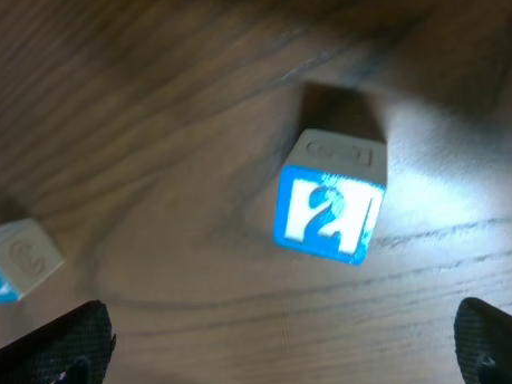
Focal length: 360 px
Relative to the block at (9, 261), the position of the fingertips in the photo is lower.
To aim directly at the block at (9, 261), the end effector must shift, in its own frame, down.
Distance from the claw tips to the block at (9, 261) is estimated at 15.3 cm.
